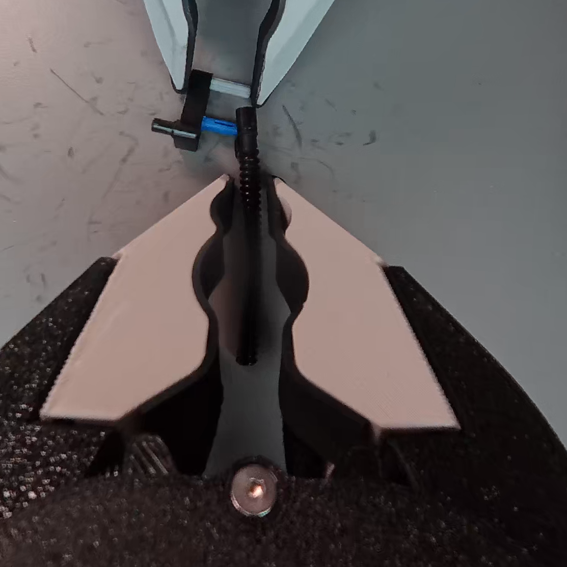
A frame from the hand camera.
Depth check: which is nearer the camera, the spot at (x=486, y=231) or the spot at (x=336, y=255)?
the spot at (x=336, y=255)

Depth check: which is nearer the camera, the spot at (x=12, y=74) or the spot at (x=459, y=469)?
the spot at (x=459, y=469)

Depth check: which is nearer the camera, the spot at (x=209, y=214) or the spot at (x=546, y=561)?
the spot at (x=546, y=561)

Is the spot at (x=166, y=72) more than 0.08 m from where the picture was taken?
yes

